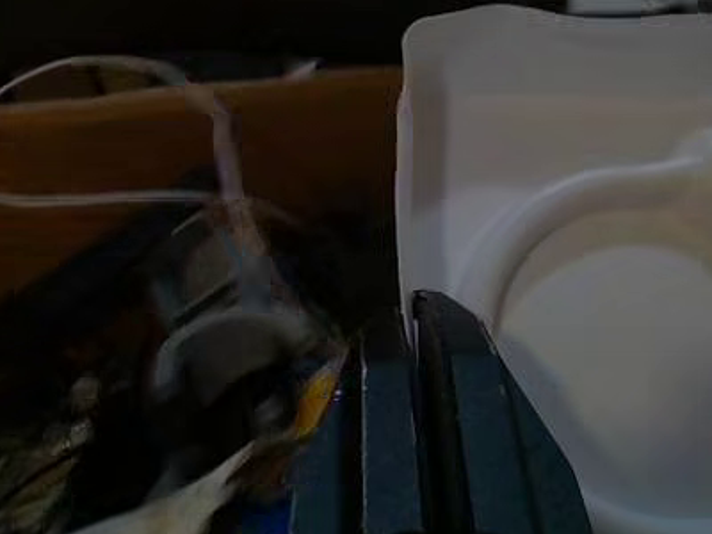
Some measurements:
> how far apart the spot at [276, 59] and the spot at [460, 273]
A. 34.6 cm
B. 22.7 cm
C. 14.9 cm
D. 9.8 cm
A.
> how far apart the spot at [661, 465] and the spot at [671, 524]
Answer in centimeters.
1.0 cm
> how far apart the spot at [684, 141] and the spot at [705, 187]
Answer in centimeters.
1.2 cm
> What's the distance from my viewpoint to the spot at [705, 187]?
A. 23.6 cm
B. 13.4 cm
B.
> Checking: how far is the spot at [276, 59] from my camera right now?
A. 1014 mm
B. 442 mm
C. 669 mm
B.
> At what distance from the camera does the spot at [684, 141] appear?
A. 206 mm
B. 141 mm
B.
